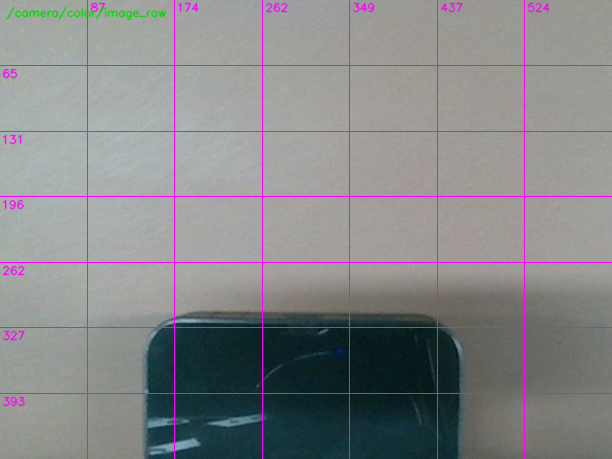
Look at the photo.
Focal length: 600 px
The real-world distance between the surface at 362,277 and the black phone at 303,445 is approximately 6 cm.
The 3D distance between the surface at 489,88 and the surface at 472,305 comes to 6 cm.
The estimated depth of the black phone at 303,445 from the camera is 13 cm.
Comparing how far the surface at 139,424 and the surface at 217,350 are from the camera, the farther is the surface at 139,424.
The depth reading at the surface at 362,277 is 18 cm.
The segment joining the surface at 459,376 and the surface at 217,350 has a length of 6 cm.
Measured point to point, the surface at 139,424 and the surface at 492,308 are 11 cm apart.
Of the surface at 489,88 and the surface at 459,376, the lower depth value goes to the surface at 459,376.
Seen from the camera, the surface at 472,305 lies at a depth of 17 cm.
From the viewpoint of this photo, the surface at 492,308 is 17 cm away.
